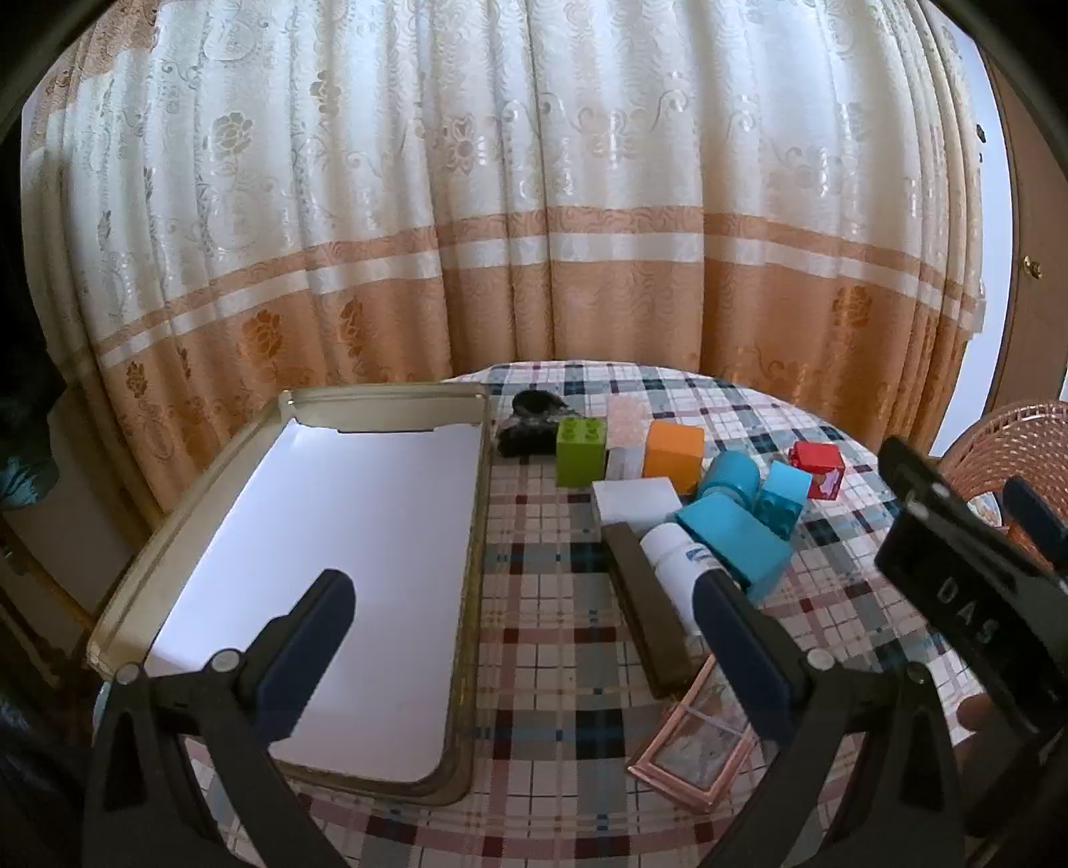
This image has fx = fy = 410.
[request] Seen from the camera, which is farther off, the green block located at (581,451) or the checked tablecloth located at (555,628)?
[reply] the green block
[request] How long would the green block located at (581,451) be if I held it up to a ruler? I need it in millimetres.
[reply] 51 mm
[request] Which lies at a shorter distance from the camera: the pink-framed case located at (691,748) or the long dark bar located at (646,611)?
[reply] the pink-framed case
[request] Width of the green block located at (581,451) please. I need it in millimetres.
[reply] 34 mm
[request] The orange cube located at (673,456) or the white bottle located at (675,568): which one is farther away from the camera?
[reply] the orange cube
